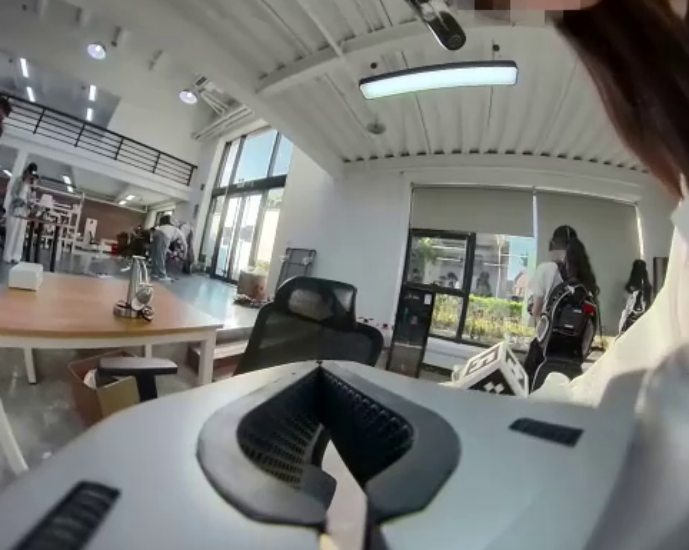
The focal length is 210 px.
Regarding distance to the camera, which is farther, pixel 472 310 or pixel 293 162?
pixel 293 162

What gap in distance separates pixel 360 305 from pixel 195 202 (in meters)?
5.938

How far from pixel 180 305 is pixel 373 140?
9.449 feet

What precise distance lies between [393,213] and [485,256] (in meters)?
1.410

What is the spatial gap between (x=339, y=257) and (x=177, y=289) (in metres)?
2.921

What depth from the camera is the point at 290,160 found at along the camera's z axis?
3.958 meters

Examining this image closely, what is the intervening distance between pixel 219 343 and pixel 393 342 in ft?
5.972

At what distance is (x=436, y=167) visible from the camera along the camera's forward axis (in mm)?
2745

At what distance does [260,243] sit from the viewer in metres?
4.556

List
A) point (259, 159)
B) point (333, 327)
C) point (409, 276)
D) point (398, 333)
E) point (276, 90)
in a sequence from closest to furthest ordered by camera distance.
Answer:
point (333, 327) < point (276, 90) < point (398, 333) < point (409, 276) < point (259, 159)

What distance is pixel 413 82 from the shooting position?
1.240 meters

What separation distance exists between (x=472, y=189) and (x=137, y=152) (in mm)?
8184

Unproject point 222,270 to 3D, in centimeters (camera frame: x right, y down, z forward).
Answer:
(-316.0, -8.6, 508.4)

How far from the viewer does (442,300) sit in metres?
2.937

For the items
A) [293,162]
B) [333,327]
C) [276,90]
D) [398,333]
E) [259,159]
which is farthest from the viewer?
[259,159]

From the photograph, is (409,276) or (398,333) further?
(409,276)

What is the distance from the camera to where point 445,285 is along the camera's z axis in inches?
116.03

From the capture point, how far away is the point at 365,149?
2.854 m

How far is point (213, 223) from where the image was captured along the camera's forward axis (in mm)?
5388

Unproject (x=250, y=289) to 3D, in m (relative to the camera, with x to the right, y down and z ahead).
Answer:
(-1.769, 0.287, 3.869)

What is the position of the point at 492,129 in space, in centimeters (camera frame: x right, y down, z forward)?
(170.7, -159.3, 192.3)

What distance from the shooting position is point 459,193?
2852 millimetres

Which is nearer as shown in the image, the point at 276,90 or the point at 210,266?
the point at 276,90
